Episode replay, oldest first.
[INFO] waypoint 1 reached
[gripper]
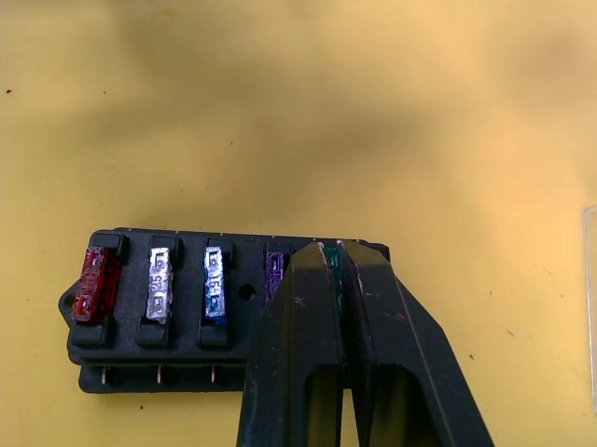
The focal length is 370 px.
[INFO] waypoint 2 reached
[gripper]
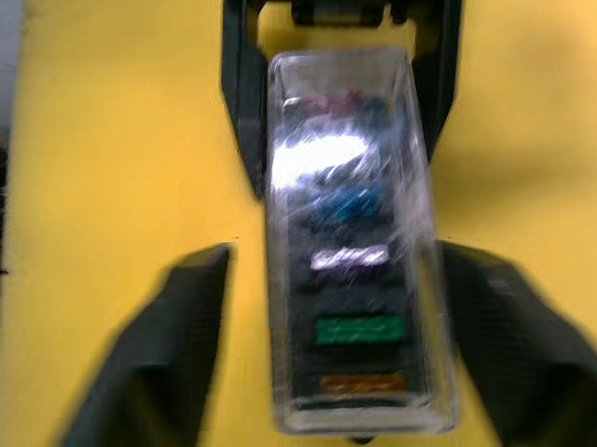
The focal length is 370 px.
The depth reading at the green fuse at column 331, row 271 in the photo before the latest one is 7.8 cm.
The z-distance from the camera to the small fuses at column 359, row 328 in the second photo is 9.5 cm.
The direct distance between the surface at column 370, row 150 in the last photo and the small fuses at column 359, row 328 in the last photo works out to 5.1 cm.
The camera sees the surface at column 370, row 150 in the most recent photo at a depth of 10.8 cm.
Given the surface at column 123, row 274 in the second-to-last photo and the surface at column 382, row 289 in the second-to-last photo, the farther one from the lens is the surface at column 123, row 274 in the second-to-last photo.
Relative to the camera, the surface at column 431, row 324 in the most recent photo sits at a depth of 9.1 cm.
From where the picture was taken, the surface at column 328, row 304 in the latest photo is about 9.8 cm away.
